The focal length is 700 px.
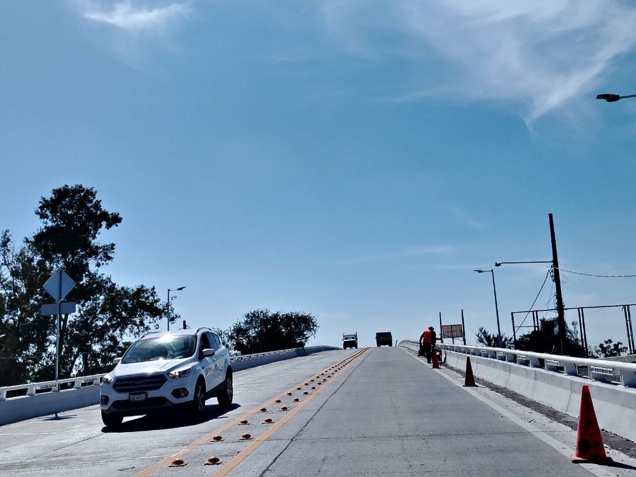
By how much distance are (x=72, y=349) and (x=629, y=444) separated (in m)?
51.2

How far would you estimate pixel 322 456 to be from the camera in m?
8.91

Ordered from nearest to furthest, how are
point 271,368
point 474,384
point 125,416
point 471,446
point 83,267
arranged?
point 471,446 → point 125,416 → point 474,384 → point 271,368 → point 83,267

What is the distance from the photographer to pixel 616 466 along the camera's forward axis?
7667 millimetres

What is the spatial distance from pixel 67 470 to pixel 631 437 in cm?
722

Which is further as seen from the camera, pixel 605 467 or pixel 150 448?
pixel 150 448

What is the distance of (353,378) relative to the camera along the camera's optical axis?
2530cm

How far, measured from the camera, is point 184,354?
49.4ft

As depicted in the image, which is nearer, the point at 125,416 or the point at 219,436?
the point at 219,436

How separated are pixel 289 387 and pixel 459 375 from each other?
6.51m

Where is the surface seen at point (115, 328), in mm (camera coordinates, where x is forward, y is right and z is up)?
(56503, -16480, -7307)

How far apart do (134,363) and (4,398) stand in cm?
515

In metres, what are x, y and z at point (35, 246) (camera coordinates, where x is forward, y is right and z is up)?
(55.65, -22.79, -0.64)

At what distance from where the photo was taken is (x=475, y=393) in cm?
1742

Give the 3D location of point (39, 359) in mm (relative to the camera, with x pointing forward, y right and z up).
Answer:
(53418, -21585, -9355)

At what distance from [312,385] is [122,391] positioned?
9.94 metres

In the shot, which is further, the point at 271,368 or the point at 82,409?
the point at 271,368

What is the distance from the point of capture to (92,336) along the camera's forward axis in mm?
55096

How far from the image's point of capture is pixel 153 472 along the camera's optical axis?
838cm

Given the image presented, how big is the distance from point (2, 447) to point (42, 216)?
47.5 metres

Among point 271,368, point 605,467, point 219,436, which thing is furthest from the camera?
point 271,368

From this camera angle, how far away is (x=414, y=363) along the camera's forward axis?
36329 millimetres

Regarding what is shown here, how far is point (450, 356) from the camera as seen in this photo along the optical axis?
35239 mm
